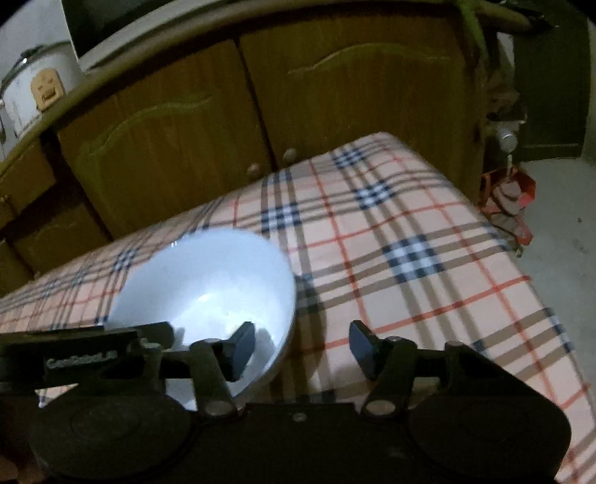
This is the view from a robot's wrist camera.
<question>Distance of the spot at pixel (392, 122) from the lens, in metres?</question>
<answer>0.381 m.</answer>
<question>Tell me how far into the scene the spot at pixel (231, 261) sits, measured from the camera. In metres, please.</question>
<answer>0.185 m.</answer>
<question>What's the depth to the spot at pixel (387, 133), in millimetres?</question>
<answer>374 mm.</answer>
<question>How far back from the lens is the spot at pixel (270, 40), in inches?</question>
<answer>11.4 in.</answer>
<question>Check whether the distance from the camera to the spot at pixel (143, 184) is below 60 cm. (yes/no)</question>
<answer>Yes.</answer>
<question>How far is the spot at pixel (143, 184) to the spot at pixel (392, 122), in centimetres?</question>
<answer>42.5 cm.</answer>
